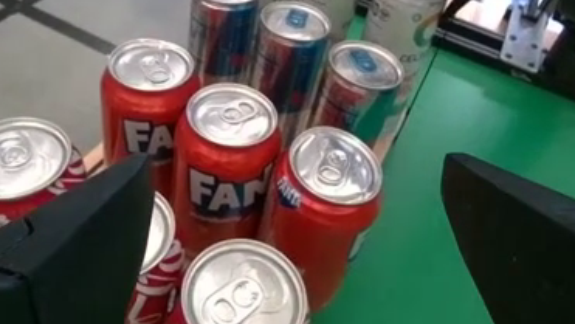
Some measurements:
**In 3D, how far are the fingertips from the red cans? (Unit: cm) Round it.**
Around 18 cm.

